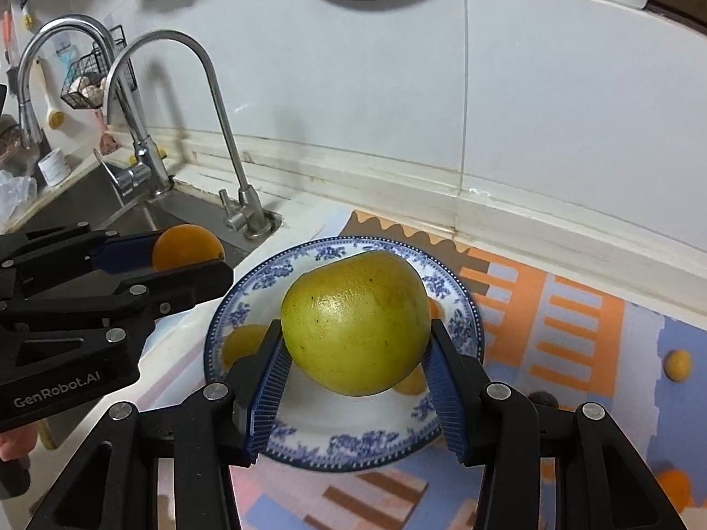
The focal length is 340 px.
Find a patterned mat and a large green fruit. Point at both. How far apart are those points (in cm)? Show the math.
Patterned mat: pixel (586, 331), depth ≈ 22.9 cm
Large green fruit: pixel (355, 322), depth ≈ 8.9 cm
Gap across the image ≈ 20.3 cm
Depth gap = 22.9 - 8.9 = 14.0 cm
Distance = √(gap across the image² + depth gap²) = √(20.3² + 14.0²) = 24.7 cm
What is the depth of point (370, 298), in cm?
9.1
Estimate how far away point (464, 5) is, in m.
0.215
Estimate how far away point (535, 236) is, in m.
0.294
